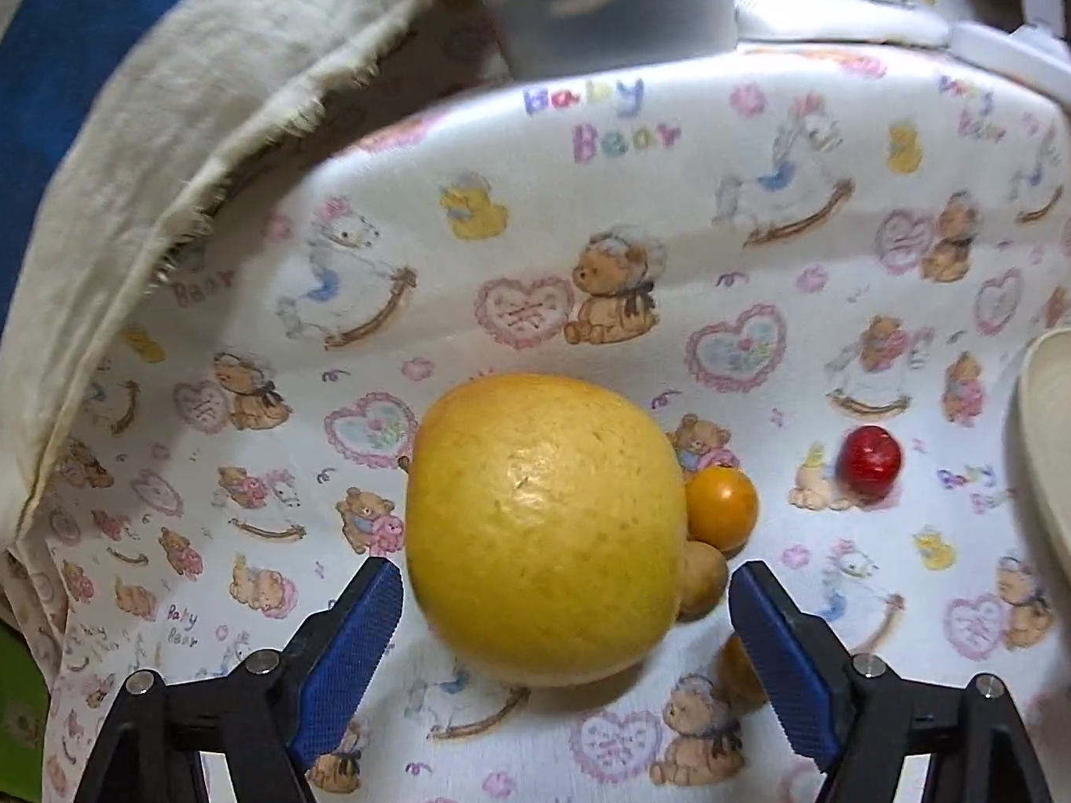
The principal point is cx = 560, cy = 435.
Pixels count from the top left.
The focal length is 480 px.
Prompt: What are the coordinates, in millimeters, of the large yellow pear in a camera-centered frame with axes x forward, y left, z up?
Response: [94, 3, -18]

